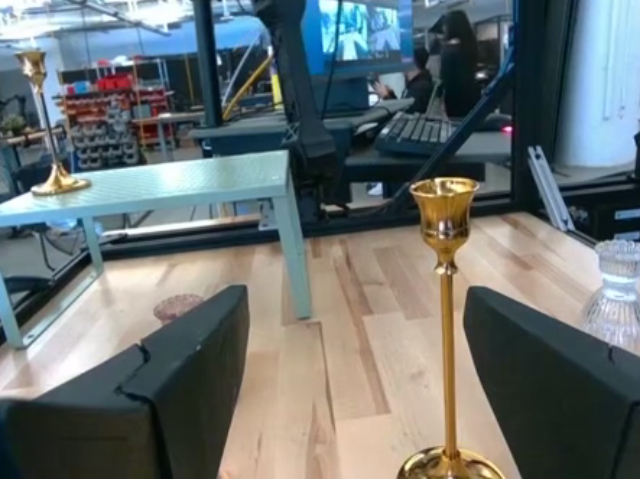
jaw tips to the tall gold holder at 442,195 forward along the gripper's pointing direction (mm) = 103
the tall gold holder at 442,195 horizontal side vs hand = right
